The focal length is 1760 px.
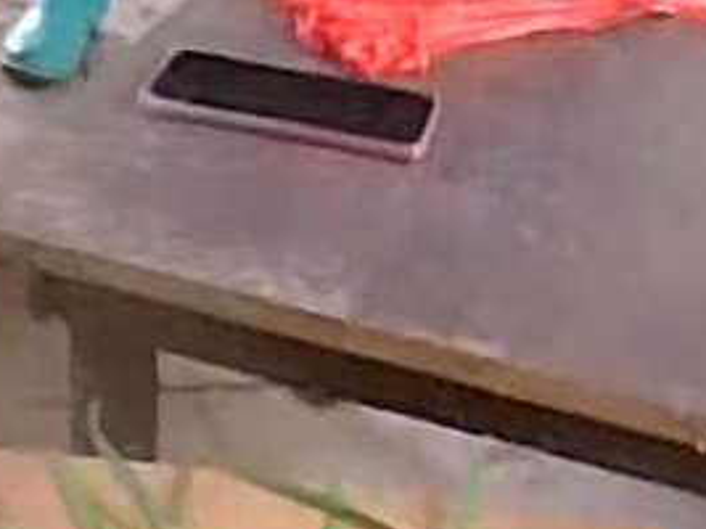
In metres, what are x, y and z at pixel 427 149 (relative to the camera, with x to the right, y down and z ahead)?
(0.043, -0.066, 1.014)

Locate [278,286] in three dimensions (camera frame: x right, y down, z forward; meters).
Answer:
(-0.036, 0.011, 0.872)

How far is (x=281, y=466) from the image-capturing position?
4.606 feet

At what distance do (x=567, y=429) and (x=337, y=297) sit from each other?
0.13m

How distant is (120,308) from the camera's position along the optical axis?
3.049 feet

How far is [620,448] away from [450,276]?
124mm

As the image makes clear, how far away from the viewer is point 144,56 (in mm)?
1095

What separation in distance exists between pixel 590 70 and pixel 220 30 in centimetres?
24.2

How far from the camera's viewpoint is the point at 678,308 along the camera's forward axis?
888 millimetres

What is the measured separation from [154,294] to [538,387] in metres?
0.20

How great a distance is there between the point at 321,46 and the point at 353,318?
0.30 metres

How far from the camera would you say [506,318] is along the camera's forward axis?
34.04 inches

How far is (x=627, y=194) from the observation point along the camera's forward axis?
3.268 feet

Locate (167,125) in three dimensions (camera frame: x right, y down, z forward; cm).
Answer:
(-10.6, -8.0, 101.4)

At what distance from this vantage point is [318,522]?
0.80 m

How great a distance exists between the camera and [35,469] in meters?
0.83

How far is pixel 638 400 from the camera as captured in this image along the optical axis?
81.8 centimetres
